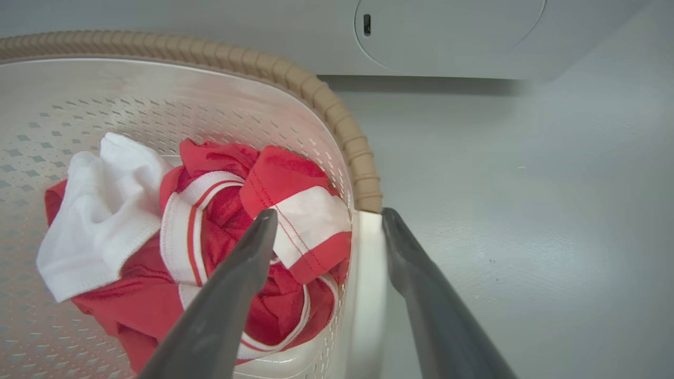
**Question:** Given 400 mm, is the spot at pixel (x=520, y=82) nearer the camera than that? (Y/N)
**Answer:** Y

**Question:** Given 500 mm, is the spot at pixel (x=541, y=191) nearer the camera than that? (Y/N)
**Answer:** Y

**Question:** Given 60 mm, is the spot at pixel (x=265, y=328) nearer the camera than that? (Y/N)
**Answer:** N

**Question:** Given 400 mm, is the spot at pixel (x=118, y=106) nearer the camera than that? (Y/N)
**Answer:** Y

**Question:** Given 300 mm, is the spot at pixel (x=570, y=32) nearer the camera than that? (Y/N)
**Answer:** Y

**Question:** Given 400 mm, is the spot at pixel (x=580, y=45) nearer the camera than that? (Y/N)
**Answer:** Y

